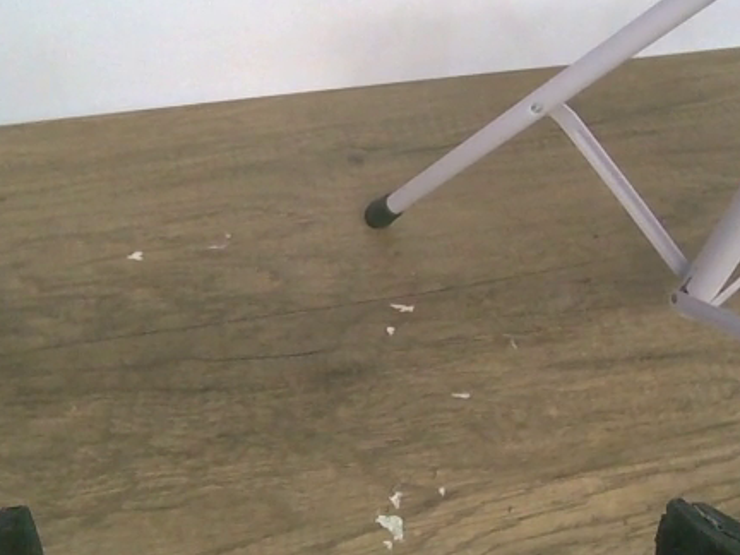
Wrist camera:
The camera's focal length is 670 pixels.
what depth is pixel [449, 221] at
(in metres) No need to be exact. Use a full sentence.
In camera coordinates, pixel [449, 221] has a depth of 0.48 metres.

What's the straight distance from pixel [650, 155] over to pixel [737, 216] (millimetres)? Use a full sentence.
Pixel [737, 216] lies at a distance from pixel [650, 155] of about 206 millimetres.

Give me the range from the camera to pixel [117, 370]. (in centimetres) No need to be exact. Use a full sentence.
Along the camera's viewing axis, pixel [117, 370] is 39 centimetres out.

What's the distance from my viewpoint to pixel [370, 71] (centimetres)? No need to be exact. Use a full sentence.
Seen from the camera, pixel [370, 71] lies at a depth of 57 centimetres.

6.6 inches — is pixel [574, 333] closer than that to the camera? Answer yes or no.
no

